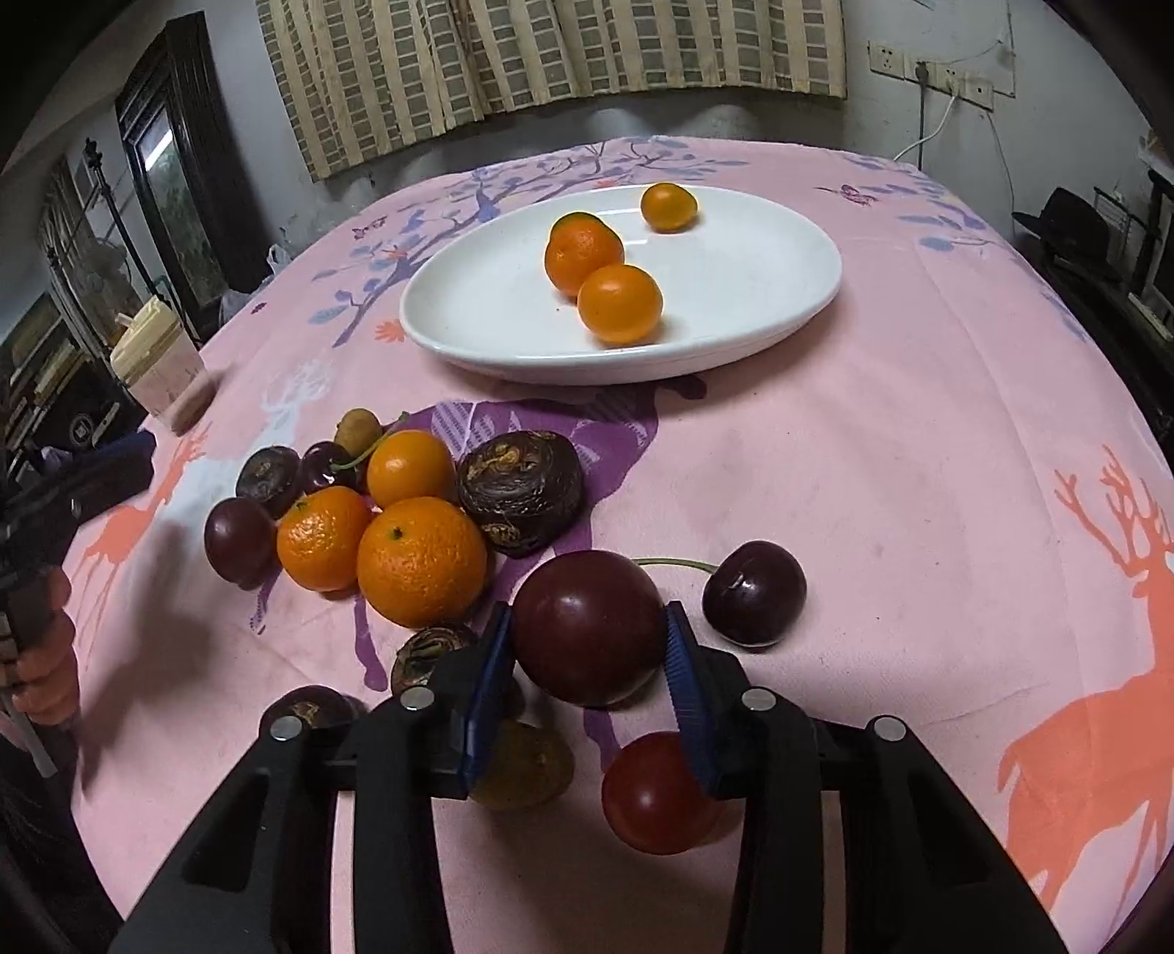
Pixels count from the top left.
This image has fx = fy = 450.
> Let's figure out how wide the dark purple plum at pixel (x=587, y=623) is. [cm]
Just about 3.8 centimetres.
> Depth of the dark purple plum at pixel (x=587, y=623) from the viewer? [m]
About 0.102 metres.
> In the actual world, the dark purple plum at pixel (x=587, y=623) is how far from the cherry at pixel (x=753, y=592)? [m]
~0.043 metres
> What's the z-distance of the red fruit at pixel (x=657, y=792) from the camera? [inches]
3.2 inches, roughly.
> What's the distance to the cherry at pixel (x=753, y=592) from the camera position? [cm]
Estimated at 10.9 centimetres.
